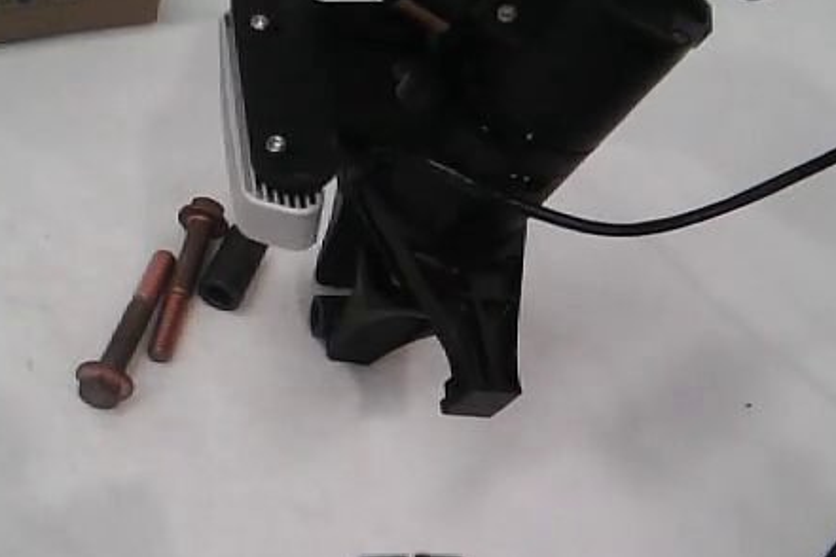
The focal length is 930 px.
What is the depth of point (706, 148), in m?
0.528
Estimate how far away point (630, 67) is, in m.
0.229
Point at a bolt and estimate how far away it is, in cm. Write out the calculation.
Pixel: (203, 222)
Edges: (172, 358), (208, 199)
Size in pixels = √((208 − 172)² + (358 − 199)²) = 163 px
Actual size ≈ 6.8 cm
Distance from the camera = focal length × actual size / size in pixels = 930 × 6.8 / 163 = 38.8 cm
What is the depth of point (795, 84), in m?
0.587
